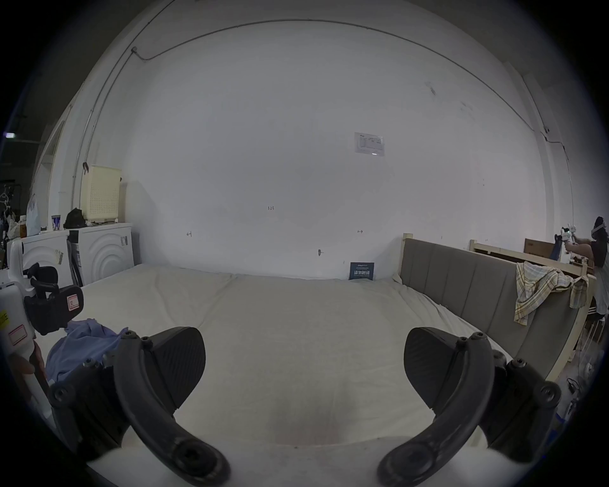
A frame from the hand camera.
What's the z-distance of the spot at pixel [301, 182] from the camera (centimeters)? Roughly is fine.
Answer:
approximately 115cm
Please give distance of the spot at pixel [166, 200] from the spot at pixel [290, 378]. I need it in centimeters. Roughly is fine.
Answer:
approximately 149cm
Estimate depth: the spot at pixel [399, 288]. I need it in centimeters. Roughly is fine.
Answer:
approximately 95cm
Estimate depth: the spot at pixel [381, 225]. I need it in centimeters. Roughly is fine.
Answer:
approximately 119cm
